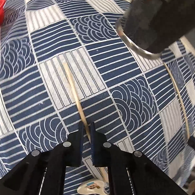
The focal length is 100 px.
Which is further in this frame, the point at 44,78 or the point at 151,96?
the point at 151,96

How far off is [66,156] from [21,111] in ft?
0.310

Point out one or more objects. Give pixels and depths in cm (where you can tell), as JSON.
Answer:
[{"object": "wooden chopstick", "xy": [74, 90], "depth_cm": 12.9}, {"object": "holder", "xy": [160, 19]}]

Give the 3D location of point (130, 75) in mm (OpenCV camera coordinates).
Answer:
(52, -34, 151)

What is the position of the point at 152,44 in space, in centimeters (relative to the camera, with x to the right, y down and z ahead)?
(9.5, -8.7, 13.4)

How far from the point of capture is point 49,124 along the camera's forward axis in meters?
0.117

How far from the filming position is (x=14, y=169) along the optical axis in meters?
0.037

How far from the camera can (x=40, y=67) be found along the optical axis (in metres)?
0.122

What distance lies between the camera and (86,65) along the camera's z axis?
13.7 centimetres

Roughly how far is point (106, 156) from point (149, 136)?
114mm

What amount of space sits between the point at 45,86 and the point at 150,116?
167mm

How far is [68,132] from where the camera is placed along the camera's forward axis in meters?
0.121

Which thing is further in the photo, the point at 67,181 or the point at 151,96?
the point at 151,96

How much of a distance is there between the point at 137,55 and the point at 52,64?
141 millimetres

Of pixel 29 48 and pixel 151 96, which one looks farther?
pixel 151 96

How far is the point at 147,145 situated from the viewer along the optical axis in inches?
5.74

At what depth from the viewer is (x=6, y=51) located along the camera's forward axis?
108mm

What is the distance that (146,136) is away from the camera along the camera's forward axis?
146 mm
